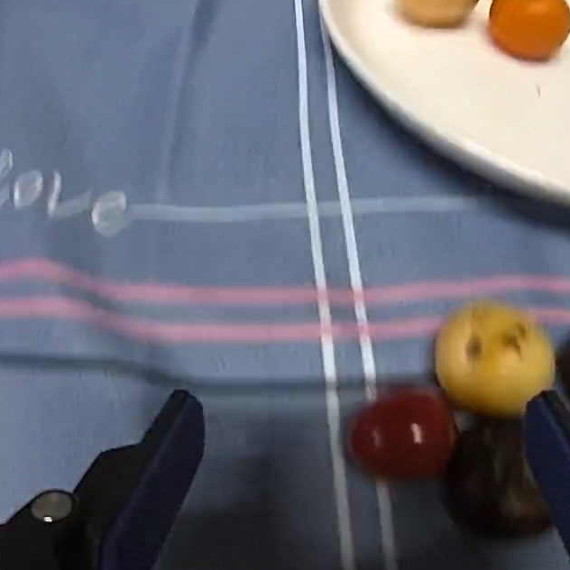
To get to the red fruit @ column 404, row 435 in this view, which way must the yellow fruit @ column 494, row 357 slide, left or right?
Left
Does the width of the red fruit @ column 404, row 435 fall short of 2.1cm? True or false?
False
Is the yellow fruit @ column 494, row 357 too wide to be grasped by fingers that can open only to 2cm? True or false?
True
